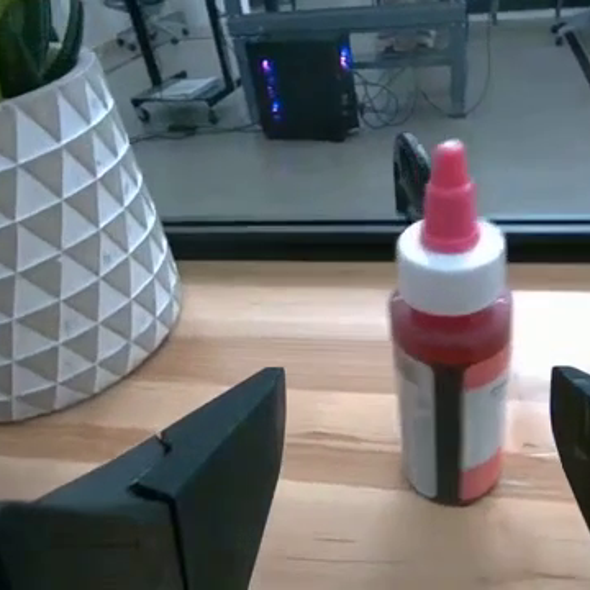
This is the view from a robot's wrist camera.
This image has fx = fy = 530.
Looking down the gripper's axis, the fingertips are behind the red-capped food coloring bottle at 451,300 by 0.028 metres.
